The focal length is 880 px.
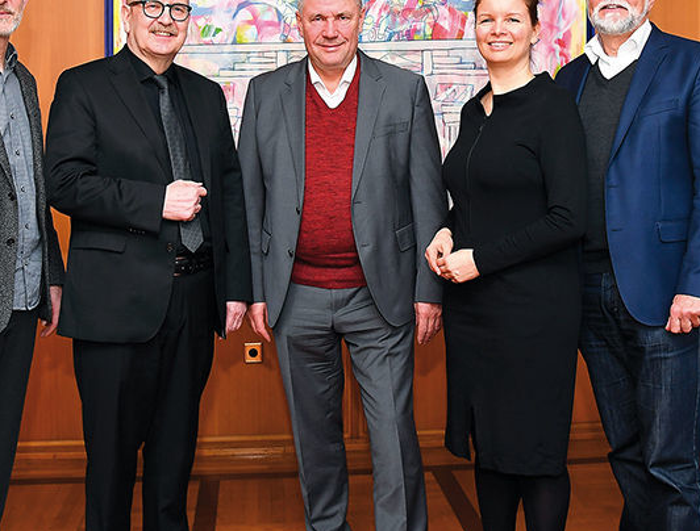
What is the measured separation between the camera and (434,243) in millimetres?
2418

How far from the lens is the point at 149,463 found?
250cm

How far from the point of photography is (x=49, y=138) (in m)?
2.34

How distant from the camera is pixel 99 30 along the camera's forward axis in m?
3.76

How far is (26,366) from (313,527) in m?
0.99

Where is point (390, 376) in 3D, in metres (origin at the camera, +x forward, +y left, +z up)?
(2.58, -0.12, -0.32)

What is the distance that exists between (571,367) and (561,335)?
9cm

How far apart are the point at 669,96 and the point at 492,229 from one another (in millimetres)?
554

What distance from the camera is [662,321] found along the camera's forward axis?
229 centimetres

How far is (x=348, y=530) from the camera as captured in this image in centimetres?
275

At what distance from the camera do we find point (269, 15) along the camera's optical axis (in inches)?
149

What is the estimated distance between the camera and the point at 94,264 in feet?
7.62

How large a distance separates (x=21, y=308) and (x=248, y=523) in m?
1.35

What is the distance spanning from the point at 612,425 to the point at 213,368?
1963mm

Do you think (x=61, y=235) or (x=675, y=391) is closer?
(x=675, y=391)

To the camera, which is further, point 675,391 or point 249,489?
point 249,489

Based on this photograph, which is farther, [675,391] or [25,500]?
[25,500]

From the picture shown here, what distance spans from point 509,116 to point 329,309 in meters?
0.75

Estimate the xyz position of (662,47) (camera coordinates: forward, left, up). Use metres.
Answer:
(2.34, -0.81, 0.57)

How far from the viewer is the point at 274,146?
8.44ft

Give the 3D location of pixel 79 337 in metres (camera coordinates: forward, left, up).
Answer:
(2.29, 0.71, -0.19)
